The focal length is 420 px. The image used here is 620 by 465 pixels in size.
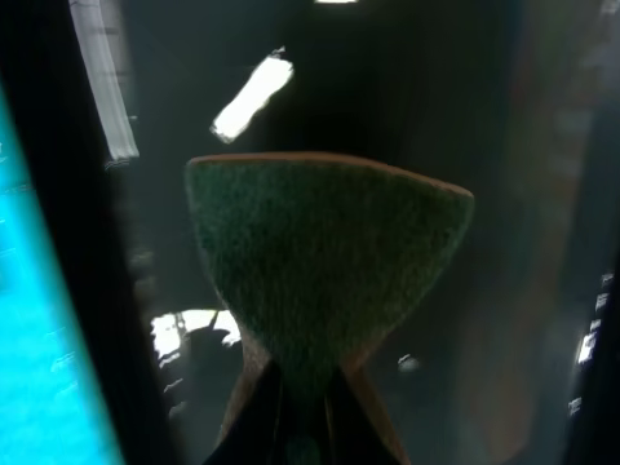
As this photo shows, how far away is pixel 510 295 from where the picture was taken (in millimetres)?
153

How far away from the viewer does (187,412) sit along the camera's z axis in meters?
0.182

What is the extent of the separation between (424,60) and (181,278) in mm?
110

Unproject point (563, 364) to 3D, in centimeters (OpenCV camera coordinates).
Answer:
(9.9, 5.2, 16.5)

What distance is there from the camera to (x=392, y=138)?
13.2 cm

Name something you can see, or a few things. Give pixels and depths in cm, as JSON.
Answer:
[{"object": "sponge", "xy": [324, 258], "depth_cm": 8.2}]

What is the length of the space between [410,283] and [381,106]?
0.066 metres

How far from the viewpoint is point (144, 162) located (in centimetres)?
13.8

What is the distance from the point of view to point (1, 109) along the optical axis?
133 millimetres

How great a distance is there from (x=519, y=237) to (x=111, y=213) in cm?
14.1

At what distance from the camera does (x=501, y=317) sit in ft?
0.516

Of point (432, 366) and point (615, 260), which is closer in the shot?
point (615, 260)

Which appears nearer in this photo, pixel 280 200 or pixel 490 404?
pixel 280 200

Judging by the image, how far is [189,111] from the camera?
13.1 centimetres

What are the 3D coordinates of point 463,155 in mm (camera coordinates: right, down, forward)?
(48, -24, 134)

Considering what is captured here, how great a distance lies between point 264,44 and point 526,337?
14.0 centimetres

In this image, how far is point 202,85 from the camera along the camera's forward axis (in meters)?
0.128

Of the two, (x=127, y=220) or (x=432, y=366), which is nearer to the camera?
(x=127, y=220)
